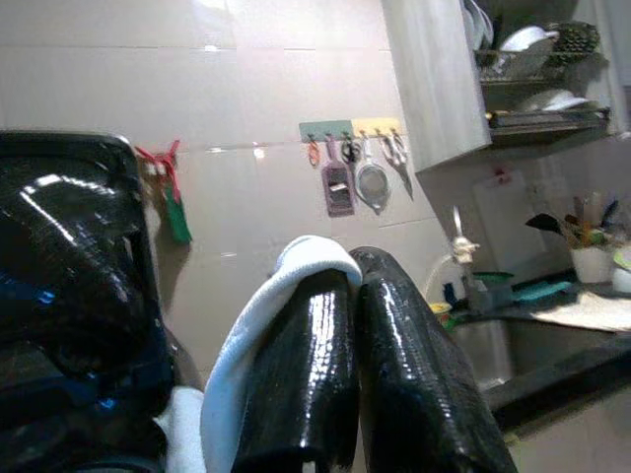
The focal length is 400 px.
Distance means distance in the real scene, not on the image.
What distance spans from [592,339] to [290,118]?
0.90 metres

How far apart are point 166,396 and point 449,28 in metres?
1.09

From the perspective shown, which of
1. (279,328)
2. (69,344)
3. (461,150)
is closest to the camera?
(279,328)

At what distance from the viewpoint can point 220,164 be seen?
103.8 centimetres

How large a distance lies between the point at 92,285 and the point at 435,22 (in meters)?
1.06

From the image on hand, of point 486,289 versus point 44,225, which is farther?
point 486,289

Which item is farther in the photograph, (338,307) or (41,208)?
(41,208)

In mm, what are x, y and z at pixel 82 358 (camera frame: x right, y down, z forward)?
(-351, 192, 610)

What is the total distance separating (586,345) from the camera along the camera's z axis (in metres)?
0.85

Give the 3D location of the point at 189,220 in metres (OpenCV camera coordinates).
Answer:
(-0.306, -0.031, 0.998)

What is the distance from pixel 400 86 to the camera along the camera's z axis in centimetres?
123.3

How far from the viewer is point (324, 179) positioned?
1.12 meters

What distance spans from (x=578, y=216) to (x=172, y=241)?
3.917 ft

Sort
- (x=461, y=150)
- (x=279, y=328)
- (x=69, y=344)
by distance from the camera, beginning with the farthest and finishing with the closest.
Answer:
(x=461, y=150)
(x=69, y=344)
(x=279, y=328)

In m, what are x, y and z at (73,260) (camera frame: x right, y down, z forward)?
(-0.362, 0.042, 0.604)

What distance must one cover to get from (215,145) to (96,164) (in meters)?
0.39

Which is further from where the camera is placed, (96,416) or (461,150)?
(461,150)

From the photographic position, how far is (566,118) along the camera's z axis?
111.9 centimetres

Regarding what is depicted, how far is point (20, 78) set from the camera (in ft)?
2.98

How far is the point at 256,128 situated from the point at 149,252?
0.52 meters

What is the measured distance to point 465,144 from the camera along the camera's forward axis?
105.1 cm

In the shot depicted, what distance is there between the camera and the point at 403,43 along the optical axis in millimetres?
1201

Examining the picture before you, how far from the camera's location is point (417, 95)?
1177mm
